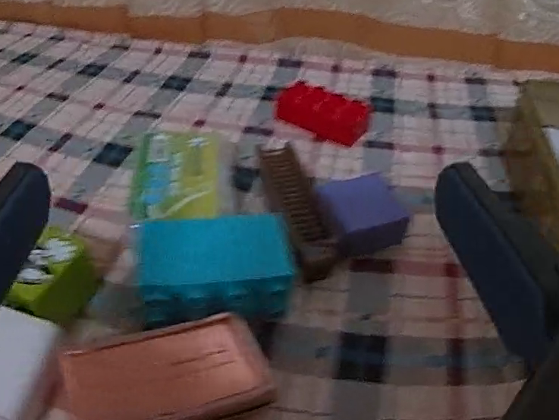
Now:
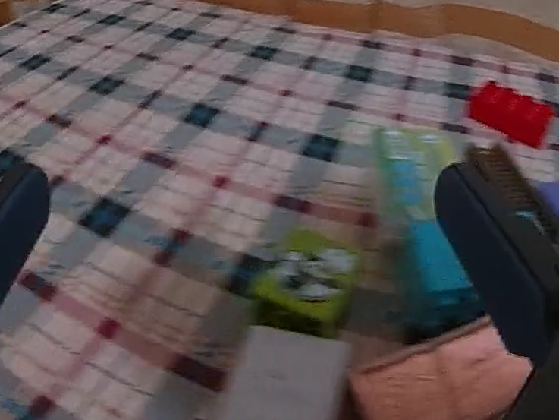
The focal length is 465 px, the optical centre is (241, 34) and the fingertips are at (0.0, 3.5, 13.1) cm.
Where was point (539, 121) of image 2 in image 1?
[349, 118]
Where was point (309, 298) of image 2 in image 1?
[24, 281]
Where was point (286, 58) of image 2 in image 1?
[111, 73]
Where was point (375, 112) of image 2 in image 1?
[178, 120]
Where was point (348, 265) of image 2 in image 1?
[68, 255]
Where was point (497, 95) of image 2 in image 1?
[304, 95]
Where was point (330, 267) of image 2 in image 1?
[49, 255]
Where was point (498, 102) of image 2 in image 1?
[303, 102]
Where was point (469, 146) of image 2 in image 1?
[259, 148]
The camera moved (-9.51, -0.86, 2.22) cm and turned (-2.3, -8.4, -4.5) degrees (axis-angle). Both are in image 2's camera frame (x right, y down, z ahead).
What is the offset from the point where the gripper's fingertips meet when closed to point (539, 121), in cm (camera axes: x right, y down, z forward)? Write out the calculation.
In image 1: (349, 118)
Lens distortion: too large to triangulate
Depth ≈ 26.6 cm
Right of the camera ≈ 20.4 cm
Down from the camera ≈ 5.9 cm
Offset = (right, down, depth) - fingertips = (20.4, 5.9, 26.6) - (0.0, 3.5, 13.1) = (20.4, 2.4, 13.5) cm
Would closing now pinch that exact spot? no
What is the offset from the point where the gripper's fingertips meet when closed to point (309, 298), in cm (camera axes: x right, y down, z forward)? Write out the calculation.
In image 1: (24, 281)
Lens distortion: too large to triangulate
Depth ≈ 14.5 cm
Right of the camera ≈ 2.5 cm
Down from the camera ≈ 9.4 cm
Offset = (right, down, depth) - fingertips = (2.5, 9.4, 14.5) - (0.0, 3.5, 13.1) = (2.5, 5.9, 1.4) cm
Would closing now pinch that exact spot? no
